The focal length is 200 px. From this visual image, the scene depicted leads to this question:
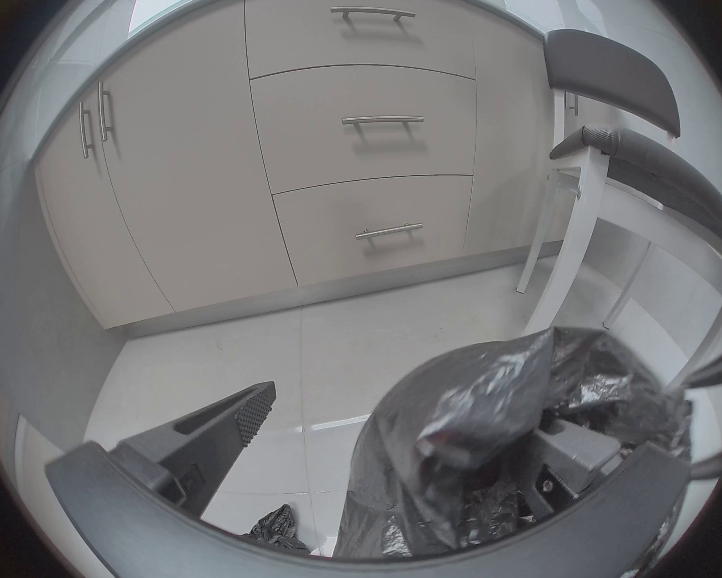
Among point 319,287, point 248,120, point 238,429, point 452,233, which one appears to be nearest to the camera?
point 238,429

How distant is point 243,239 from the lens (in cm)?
38.7

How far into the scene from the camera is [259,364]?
437 millimetres

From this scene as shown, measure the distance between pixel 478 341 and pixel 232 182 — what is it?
0.633 m

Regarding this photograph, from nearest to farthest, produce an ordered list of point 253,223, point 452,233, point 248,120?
point 248,120, point 253,223, point 452,233

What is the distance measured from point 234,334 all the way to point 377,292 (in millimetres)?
447

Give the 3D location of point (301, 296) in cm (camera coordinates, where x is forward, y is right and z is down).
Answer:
(57.4, -17.2, 2.3)

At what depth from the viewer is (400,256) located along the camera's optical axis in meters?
0.496

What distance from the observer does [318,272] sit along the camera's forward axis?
18.66 inches

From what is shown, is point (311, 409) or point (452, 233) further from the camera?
point (452, 233)

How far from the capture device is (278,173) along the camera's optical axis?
1.084 ft

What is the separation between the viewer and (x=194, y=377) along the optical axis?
402 mm

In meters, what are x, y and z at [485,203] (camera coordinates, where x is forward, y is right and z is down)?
(0.450, 0.327, -0.224)

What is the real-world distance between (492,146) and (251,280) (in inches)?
26.01

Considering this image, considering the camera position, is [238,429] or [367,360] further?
[367,360]

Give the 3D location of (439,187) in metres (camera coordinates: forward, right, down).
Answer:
(0.406, 0.177, -0.230)

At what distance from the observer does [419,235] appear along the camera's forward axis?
47.1 centimetres

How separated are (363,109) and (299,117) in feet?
0.380

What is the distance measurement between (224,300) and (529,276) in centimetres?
87.3

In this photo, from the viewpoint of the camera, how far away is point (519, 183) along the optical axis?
0.428 m

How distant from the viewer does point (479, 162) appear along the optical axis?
38.3 cm

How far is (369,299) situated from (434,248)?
0.233 m

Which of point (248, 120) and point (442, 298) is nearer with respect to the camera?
point (248, 120)
